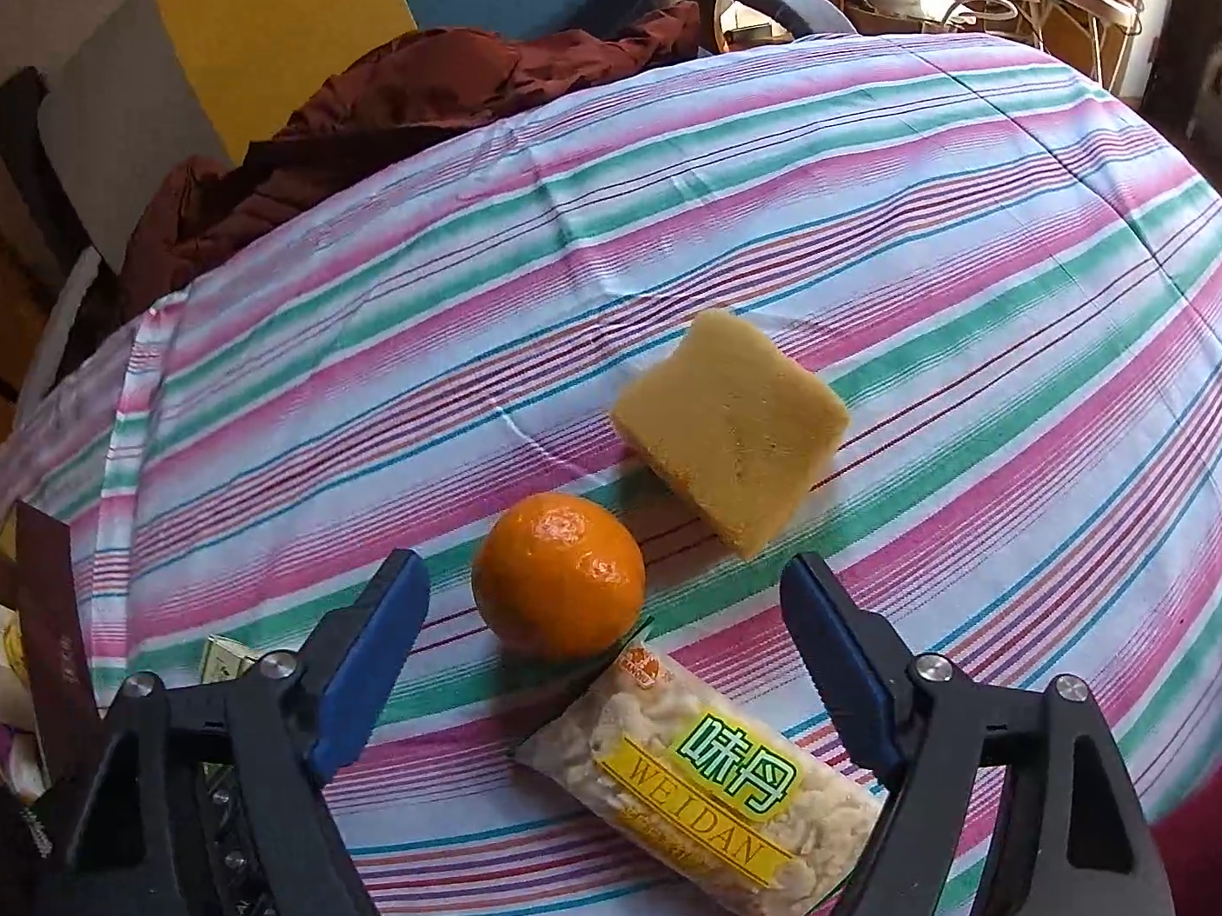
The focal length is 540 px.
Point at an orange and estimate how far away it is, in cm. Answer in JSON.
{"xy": [560, 577], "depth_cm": 13.1}
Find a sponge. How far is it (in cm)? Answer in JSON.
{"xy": [730, 428], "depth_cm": 15.3}
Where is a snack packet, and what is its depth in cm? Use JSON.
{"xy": [717, 766], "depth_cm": 11.6}
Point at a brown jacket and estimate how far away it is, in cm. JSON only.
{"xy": [430, 89], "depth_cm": 39.3}
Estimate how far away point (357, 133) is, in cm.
37.7
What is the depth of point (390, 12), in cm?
60.1
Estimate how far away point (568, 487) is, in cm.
19.1
